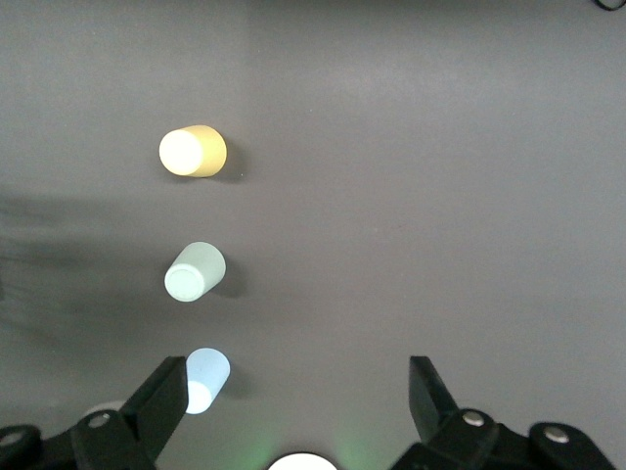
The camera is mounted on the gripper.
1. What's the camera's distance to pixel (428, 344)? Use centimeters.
The camera is 63.2 centimeters from pixel (428, 344).
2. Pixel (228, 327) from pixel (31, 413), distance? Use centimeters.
Looks like 39.6 centimeters.
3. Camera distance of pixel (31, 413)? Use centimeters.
Pixel (31, 413) sits about 66.5 centimeters away.
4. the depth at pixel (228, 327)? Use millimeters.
It's roughly 626 millimeters from the lens.
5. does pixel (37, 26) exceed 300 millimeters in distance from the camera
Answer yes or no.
yes
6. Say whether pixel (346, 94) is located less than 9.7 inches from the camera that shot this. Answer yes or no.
no
